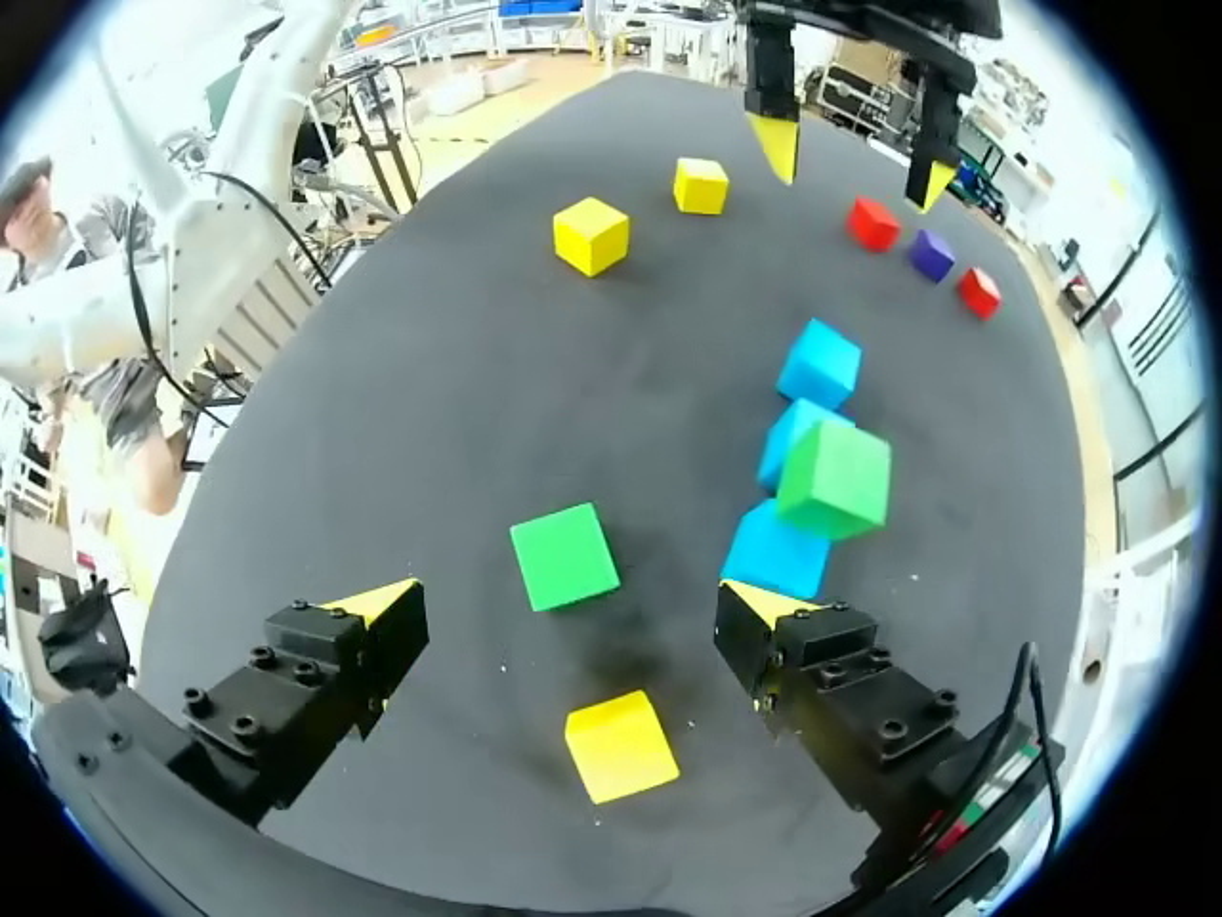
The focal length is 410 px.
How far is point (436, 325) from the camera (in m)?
0.205
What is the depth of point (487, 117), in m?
1.847
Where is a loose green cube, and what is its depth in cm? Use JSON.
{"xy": [566, 556], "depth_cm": 12.8}
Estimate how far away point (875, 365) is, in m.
0.191
